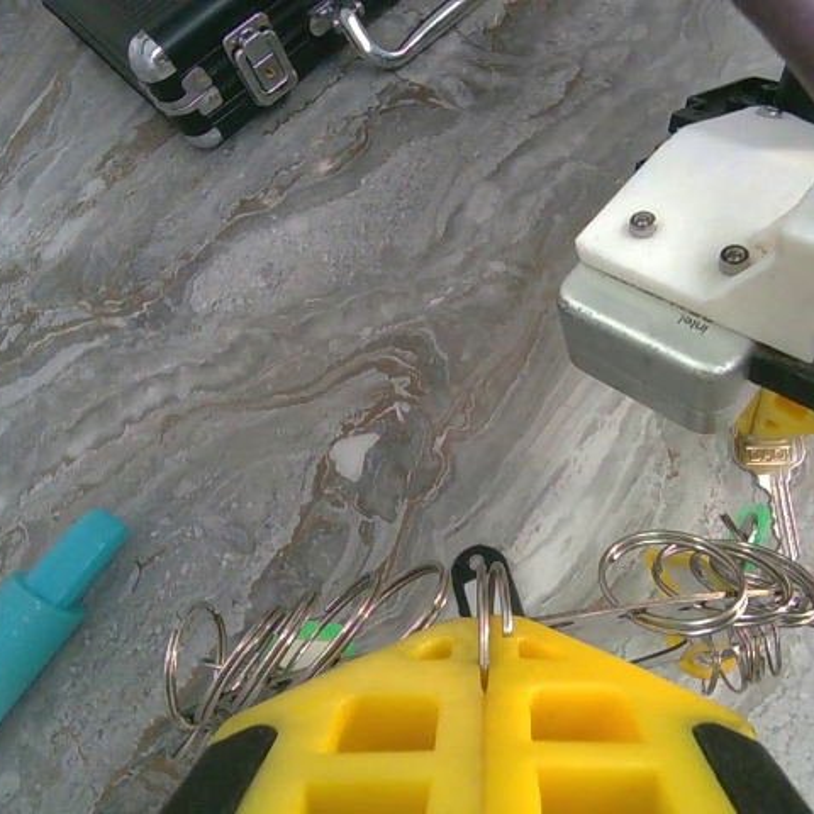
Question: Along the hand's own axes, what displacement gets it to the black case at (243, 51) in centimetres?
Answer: Left 11.6 centimetres; up 9.0 centimetres; forward 29.6 centimetres

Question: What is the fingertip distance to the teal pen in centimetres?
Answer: 23.2 centimetres

